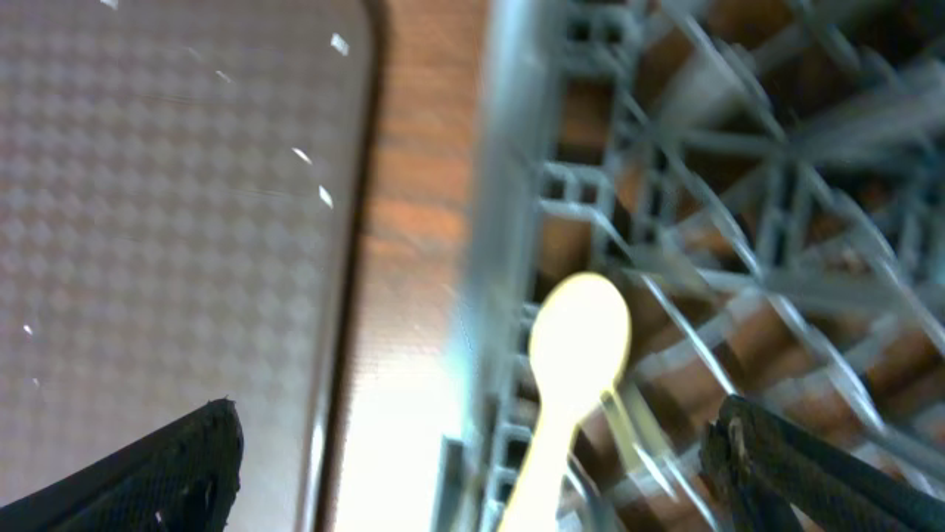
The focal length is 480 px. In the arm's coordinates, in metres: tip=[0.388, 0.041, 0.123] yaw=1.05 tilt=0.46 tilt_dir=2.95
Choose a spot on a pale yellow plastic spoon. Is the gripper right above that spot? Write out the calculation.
Pale yellow plastic spoon: pixel (579, 345)
Spot straight below the gripper: (492, 386)
Gap right in the picture ≈ 0.027 m
Gap up in the picture ≈ 0.005 m
Picture right, in the arm's axes = (cos(yaw), sin(yaw)) = (cos(1.05), sin(1.05)) = (0.498, 0.867)
Picture up, in the arm's axes = (-sin(yaw), cos(yaw)) = (-0.867, 0.498)
Move = gap right × picture right + gap up × picture up = 0.027 × (0.498, 0.867) + 0.005 × (-0.867, 0.498) = (0.009, 0.026) m
Goal = tip + move = (0.388, 0.041) + (0.009, 0.026) = (0.397, 0.067) m
Distance to move = √(0.009² + 0.026²) = 0.028 m
Lined up (within 0.02 m)? 0.028 ≥ 0.02, so no
